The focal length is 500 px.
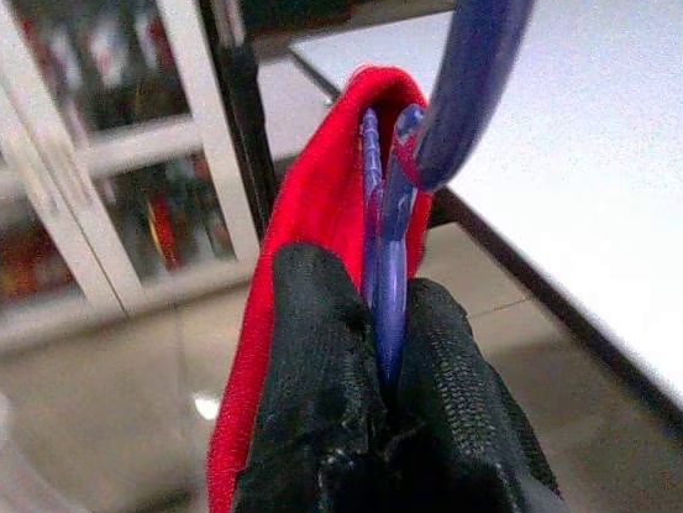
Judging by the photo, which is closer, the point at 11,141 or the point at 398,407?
the point at 398,407

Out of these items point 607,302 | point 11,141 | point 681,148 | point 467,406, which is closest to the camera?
point 467,406

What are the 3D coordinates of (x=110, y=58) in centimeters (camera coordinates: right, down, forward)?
(-42.1, -36.0, 88.8)

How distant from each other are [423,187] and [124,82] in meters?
0.997

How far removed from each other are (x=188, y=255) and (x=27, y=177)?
1.215ft

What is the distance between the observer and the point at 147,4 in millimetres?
856

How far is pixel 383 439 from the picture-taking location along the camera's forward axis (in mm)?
61

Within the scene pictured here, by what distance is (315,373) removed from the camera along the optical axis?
6.2cm

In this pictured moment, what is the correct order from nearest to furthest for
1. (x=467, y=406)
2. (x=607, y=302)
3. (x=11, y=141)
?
(x=467, y=406), (x=607, y=302), (x=11, y=141)

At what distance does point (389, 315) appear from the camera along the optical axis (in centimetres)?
7.5

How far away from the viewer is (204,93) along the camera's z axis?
0.933 meters

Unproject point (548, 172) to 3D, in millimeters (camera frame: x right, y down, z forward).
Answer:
(119, -48, 287)

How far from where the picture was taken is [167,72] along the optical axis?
3.009 ft

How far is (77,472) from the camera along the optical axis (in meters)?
0.897

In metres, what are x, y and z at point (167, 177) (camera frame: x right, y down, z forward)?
(-0.373, -0.169, 1.052)

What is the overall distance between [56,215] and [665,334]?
1.067m

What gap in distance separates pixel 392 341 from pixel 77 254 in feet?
3.691

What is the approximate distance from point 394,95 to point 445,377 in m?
0.093

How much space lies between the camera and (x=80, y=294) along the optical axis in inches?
43.92

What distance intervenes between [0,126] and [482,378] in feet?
3.442

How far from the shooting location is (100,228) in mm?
1024

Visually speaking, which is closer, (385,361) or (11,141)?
(385,361)

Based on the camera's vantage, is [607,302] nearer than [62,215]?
Yes
